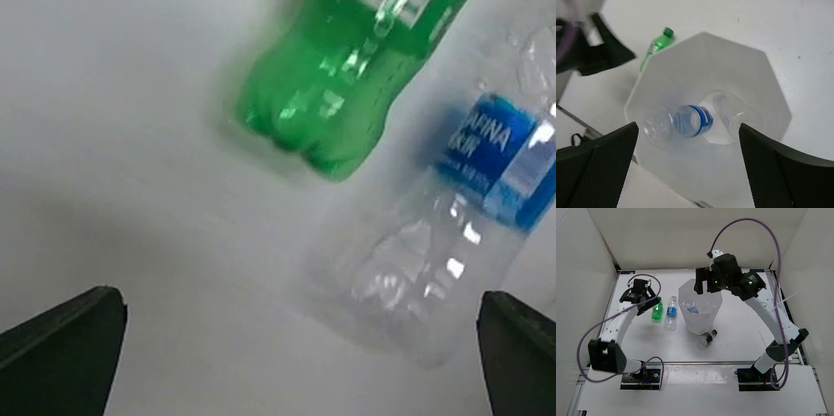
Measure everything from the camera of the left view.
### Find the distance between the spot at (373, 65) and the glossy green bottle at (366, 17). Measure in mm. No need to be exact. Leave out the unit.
19

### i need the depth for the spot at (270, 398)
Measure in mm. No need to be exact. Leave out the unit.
338

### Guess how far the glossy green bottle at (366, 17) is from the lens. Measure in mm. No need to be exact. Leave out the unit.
243

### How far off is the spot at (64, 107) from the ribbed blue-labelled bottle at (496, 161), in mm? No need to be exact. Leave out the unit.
189

